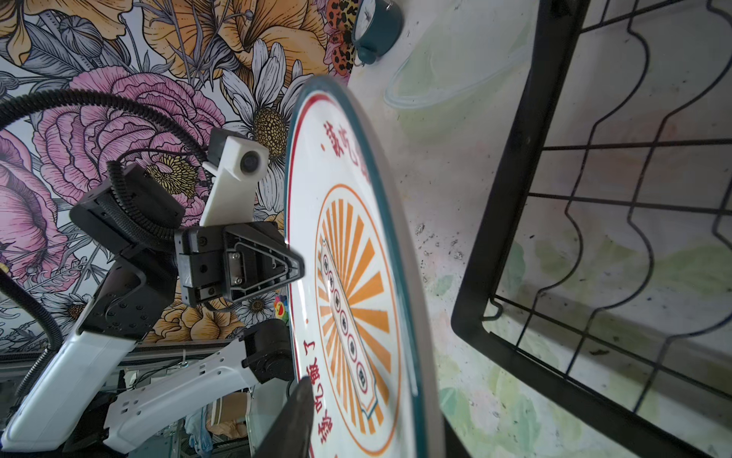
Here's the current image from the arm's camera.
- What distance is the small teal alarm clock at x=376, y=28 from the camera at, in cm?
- approx. 42.7 cm
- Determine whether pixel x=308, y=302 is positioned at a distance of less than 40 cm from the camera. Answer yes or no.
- yes
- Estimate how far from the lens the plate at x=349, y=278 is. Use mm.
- approx. 120 mm
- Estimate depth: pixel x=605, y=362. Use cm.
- approx. 18.6 cm
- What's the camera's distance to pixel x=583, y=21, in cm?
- approx. 19.7 cm
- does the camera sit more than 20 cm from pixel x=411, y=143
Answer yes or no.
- yes
